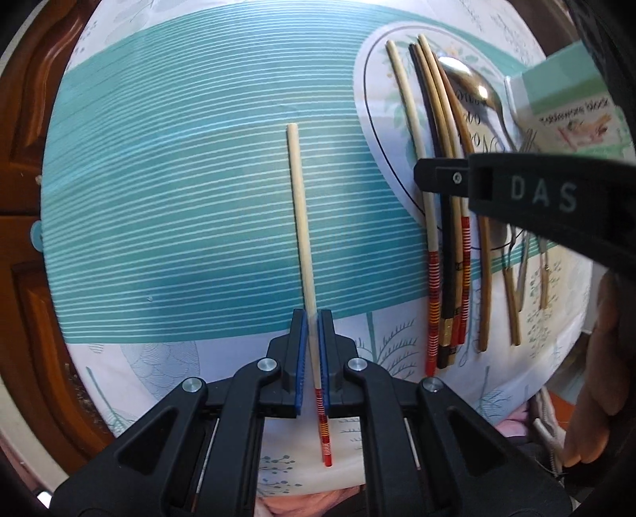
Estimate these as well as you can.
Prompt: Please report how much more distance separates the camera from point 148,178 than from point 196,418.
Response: Around 3.7 cm, I think.

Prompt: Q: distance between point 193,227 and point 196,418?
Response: I get 7.6 cm.

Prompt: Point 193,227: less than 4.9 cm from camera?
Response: no

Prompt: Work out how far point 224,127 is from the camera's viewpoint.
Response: I'd say 9.4 cm.

